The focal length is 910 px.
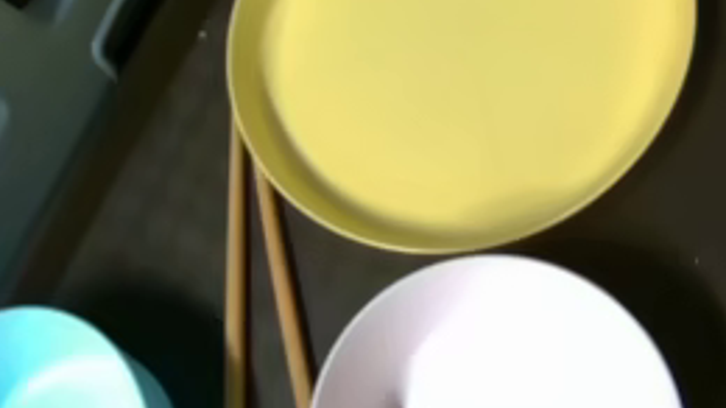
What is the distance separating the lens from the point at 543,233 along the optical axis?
13.38 inches

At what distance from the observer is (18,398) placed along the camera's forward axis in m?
0.383

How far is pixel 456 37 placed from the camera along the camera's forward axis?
372mm

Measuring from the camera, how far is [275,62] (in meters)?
0.390

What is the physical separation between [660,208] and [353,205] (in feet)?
0.384

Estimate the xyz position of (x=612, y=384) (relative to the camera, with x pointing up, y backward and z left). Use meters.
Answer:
(-0.062, -0.310, -0.086)

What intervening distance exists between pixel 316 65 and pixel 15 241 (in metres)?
0.150

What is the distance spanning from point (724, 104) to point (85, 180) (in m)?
0.268

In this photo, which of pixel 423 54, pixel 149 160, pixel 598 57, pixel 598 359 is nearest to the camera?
pixel 598 359

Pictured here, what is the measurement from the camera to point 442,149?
0.360 metres

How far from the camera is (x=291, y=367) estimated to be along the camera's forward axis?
0.350m

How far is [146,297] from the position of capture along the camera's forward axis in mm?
382

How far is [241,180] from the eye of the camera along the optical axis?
0.381m

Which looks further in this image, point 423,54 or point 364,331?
point 423,54

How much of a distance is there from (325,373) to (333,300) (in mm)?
57

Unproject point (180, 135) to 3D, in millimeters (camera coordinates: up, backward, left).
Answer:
(30, -399, 80)

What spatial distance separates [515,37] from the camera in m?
0.364

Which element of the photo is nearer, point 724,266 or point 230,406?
point 724,266

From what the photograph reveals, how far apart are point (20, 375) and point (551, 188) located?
0.755 ft

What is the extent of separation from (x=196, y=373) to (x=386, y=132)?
124 mm

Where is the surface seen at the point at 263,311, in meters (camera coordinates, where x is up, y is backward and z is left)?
(-0.043, -0.365, 0.040)

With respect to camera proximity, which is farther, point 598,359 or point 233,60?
point 233,60

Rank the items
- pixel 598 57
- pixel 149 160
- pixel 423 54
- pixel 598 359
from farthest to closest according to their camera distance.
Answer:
1. pixel 149 160
2. pixel 423 54
3. pixel 598 57
4. pixel 598 359
